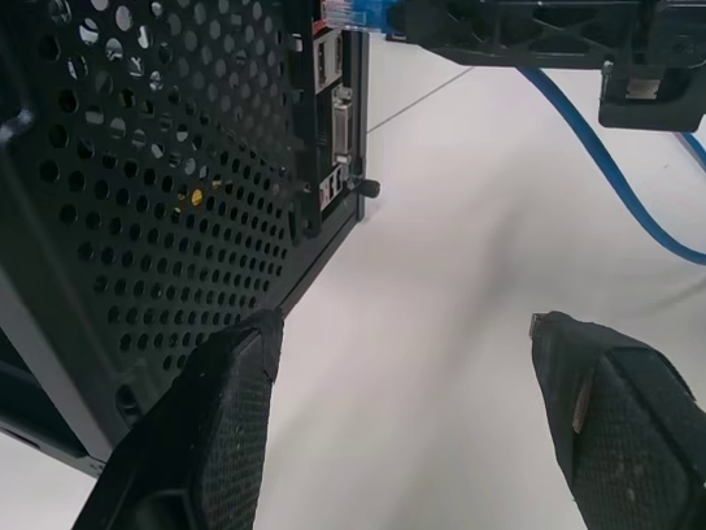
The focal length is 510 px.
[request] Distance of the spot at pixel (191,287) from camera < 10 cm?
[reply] no
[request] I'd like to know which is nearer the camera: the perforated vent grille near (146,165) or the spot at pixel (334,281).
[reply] the perforated vent grille near (146,165)
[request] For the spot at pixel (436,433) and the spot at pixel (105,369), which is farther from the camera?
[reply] the spot at pixel (436,433)
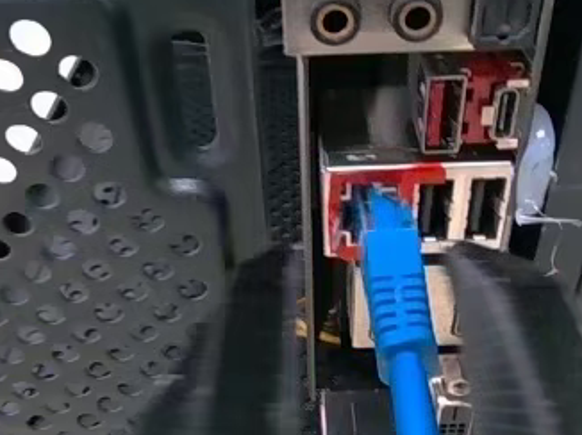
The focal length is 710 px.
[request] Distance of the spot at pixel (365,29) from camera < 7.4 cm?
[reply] no
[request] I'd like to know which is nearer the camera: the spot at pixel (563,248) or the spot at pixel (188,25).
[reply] the spot at pixel (188,25)
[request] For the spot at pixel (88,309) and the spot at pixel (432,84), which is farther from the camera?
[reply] the spot at pixel (88,309)
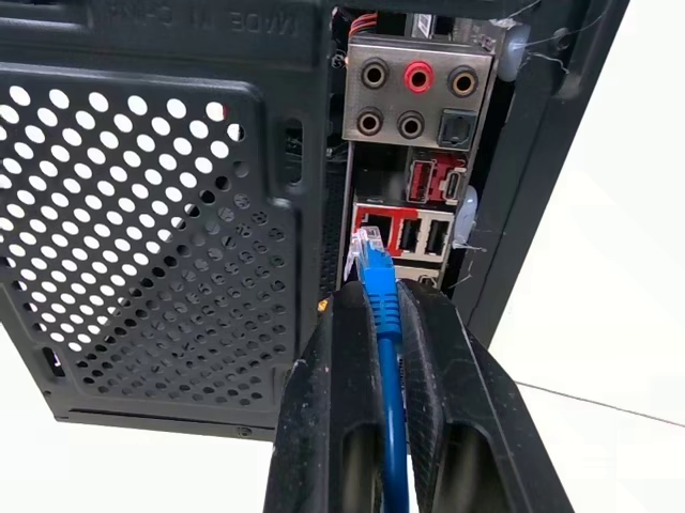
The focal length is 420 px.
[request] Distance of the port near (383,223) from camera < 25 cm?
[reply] yes
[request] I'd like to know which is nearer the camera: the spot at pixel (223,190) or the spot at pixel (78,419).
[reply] the spot at pixel (223,190)
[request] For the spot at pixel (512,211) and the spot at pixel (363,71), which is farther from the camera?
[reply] the spot at pixel (512,211)
